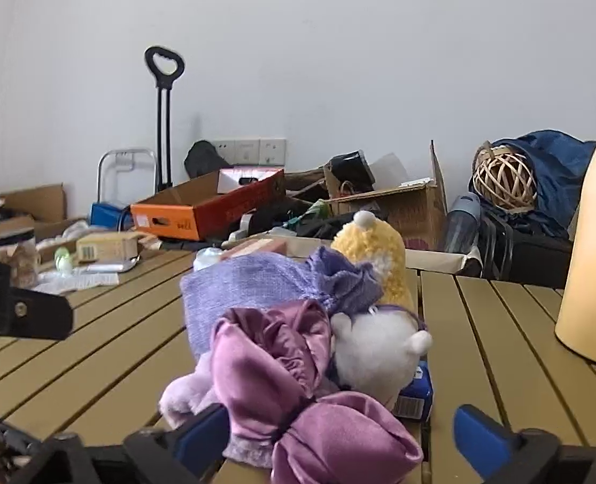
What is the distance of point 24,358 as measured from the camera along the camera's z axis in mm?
317

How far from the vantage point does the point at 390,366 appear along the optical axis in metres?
0.200

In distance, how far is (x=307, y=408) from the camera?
15.2cm

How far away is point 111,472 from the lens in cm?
7.2

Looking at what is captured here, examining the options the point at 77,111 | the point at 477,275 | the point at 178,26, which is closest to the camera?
the point at 477,275

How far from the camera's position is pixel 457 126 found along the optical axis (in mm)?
1106

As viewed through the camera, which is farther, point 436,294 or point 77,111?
point 77,111

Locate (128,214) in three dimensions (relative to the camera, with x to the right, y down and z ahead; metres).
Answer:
(-0.427, -0.083, 0.940)

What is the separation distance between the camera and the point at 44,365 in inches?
12.09

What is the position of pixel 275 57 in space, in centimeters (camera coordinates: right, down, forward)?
(-8.9, -61.7, 122.1)

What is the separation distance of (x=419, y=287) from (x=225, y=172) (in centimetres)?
75.5

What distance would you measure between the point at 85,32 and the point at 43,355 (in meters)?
1.625

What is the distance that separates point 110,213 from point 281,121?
2.157ft

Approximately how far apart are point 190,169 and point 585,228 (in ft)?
3.788

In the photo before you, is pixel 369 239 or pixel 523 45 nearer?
pixel 369 239

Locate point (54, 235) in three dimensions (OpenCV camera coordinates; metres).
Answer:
(-0.925, -0.067, 1.309)

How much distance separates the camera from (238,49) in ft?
4.091

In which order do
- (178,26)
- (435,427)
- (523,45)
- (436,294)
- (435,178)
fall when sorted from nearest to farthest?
(435,427) < (436,294) < (435,178) < (523,45) < (178,26)

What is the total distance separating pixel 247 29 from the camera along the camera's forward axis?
4.020 ft

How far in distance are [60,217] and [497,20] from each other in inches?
70.97

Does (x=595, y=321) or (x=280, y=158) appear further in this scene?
(x=280, y=158)

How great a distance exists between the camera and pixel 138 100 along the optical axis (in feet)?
4.494

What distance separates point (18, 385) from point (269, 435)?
0.263 metres
